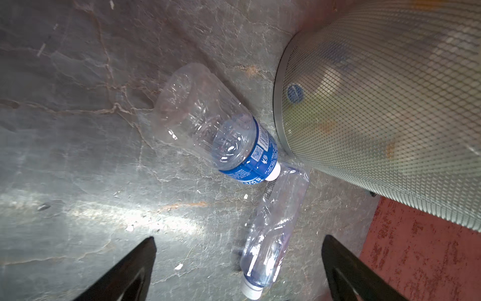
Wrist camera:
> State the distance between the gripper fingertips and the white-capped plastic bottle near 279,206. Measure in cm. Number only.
14.5
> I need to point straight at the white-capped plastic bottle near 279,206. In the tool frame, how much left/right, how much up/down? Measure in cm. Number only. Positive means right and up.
5.5, -7.9
